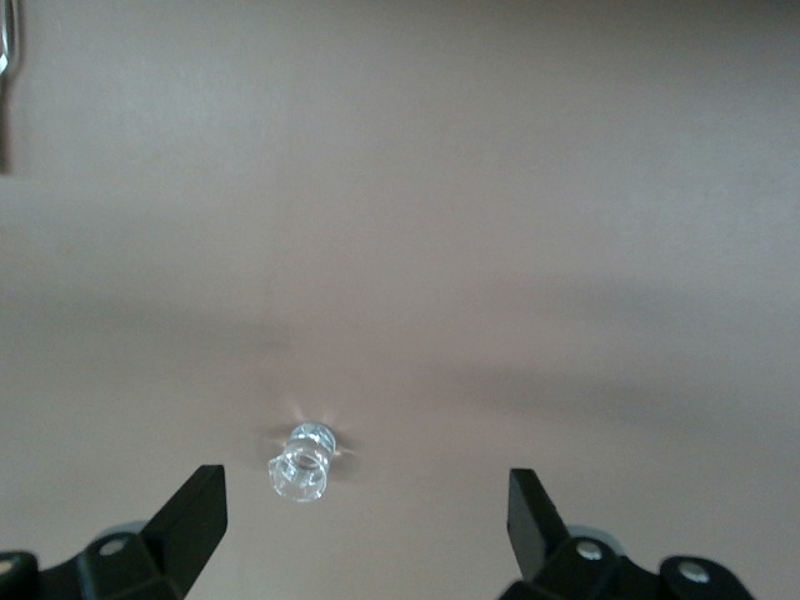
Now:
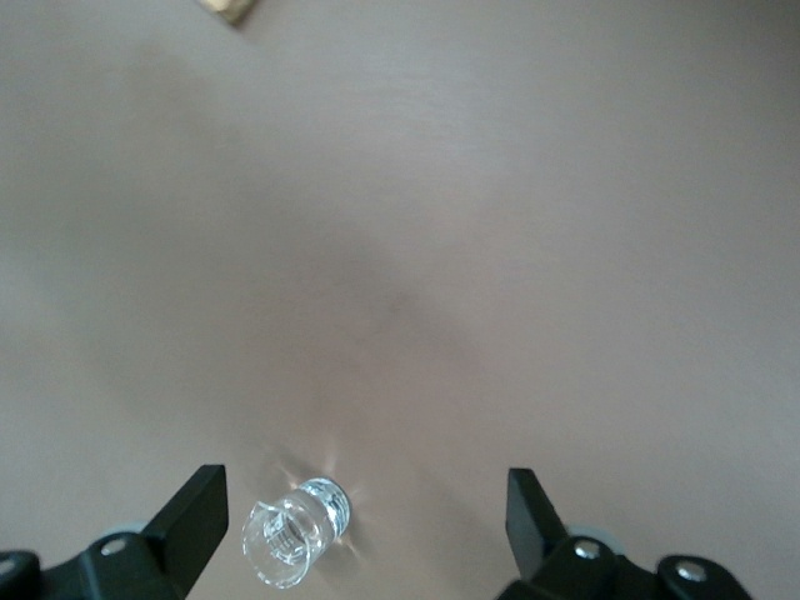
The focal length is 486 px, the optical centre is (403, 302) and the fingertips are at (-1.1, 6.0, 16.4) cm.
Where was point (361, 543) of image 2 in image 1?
[354, 444]
